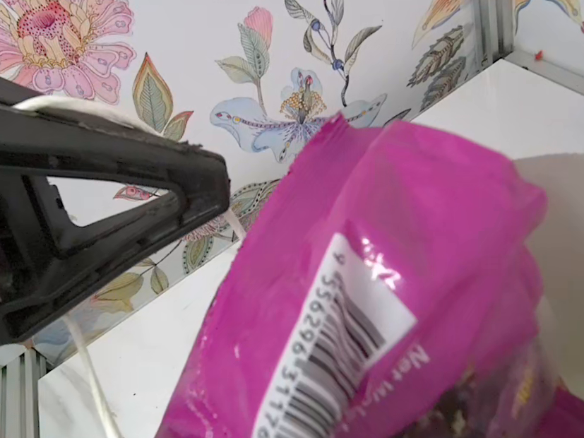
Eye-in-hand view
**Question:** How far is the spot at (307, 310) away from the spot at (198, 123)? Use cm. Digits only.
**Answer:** 50.2

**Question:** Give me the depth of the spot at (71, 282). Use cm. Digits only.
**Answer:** 13.7

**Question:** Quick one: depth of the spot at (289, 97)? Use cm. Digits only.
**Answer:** 58.8

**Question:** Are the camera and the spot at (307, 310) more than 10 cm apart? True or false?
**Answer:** false

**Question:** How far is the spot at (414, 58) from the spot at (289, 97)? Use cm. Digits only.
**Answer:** 17.4

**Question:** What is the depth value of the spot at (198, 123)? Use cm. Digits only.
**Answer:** 55.7

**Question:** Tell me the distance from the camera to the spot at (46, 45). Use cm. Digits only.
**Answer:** 45.2

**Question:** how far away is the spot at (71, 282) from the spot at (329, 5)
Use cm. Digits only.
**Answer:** 48.9

